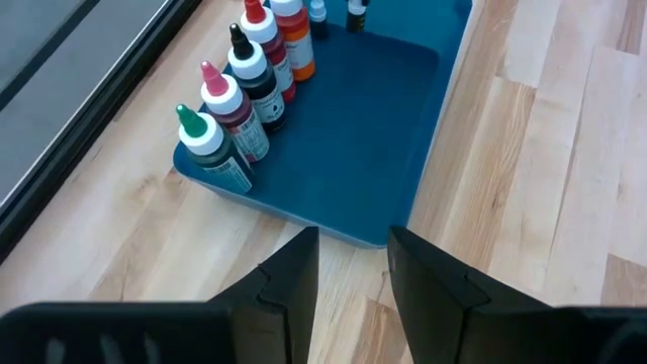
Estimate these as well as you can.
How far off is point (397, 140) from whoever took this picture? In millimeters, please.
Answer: 323
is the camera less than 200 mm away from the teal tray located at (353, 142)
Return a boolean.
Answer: false
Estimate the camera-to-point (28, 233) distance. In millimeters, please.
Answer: 309
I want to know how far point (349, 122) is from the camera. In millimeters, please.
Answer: 333
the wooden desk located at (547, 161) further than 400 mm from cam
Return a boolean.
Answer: false
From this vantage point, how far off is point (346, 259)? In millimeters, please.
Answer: 285
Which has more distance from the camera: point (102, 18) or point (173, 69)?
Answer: point (102, 18)
